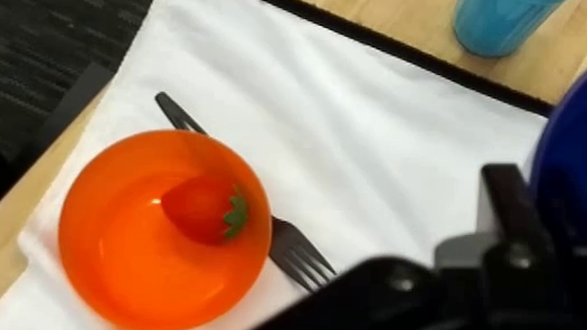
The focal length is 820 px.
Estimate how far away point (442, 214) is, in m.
0.555
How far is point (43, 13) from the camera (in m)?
1.524
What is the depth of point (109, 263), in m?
0.493
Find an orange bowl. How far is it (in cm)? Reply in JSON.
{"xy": [158, 280], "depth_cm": 49.7}
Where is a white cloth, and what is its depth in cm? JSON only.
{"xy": [367, 138], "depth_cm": 56.3}
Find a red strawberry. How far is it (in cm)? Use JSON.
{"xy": [202, 205], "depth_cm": 49.0}
